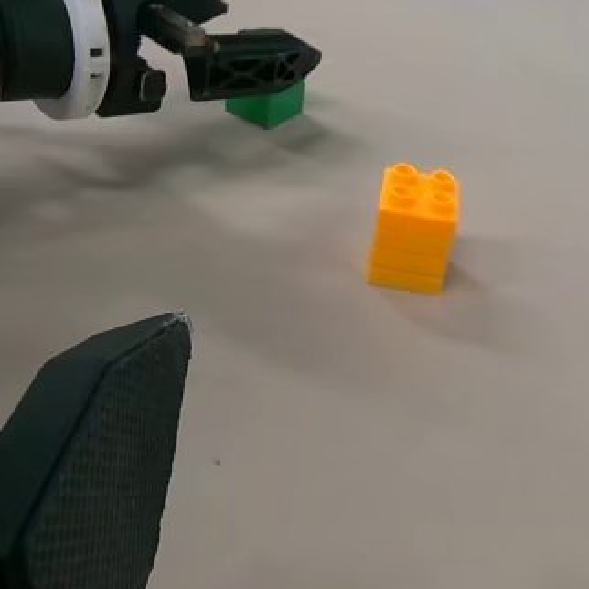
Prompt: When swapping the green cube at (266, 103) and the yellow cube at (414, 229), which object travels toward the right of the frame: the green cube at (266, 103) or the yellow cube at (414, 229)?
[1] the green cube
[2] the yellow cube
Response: [1] the green cube

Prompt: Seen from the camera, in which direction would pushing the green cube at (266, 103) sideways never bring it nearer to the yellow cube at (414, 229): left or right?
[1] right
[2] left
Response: [2] left

